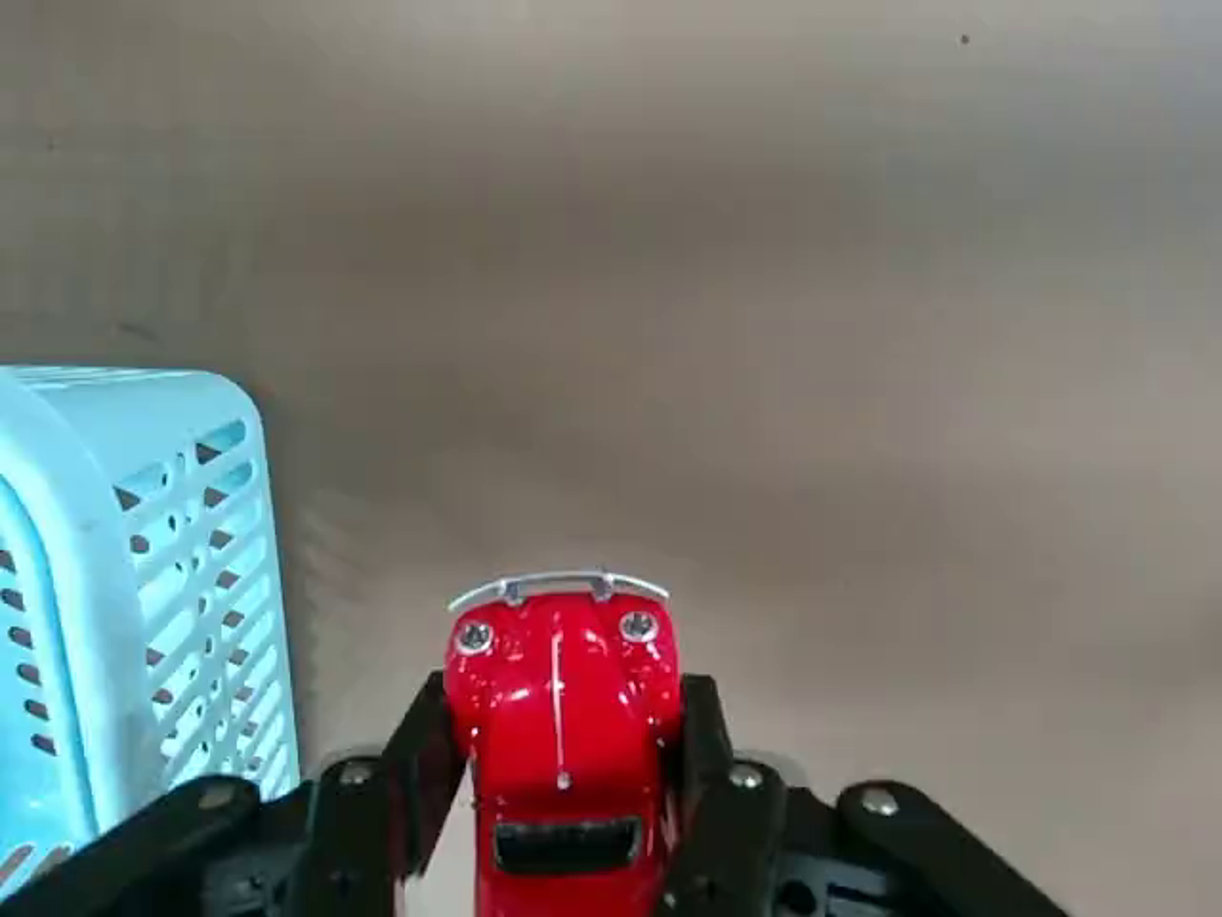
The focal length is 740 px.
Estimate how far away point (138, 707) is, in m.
0.212
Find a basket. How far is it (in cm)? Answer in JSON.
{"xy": [184, 702], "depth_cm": 27.0}
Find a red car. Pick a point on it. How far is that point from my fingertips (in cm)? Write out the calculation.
Where the fingertips would meet: pixel (575, 709), depth ≈ 15.6 cm
Red car: pixel (562, 660), depth ≈ 13.7 cm
Ahead = object depth - fingertip depth = 13.7 - 15.6 = -1.9 cm
Right of the fingertips ≈ -0.1 cm
Down from the fingertips ≈ -1.5 cm
Straight-line distance = √(ahead² + right² + down²) = √((-1.9)² + (-0.1)² + (-1.5)²) = 2.4 cm
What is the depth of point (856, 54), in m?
0.316
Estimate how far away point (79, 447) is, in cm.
19.6
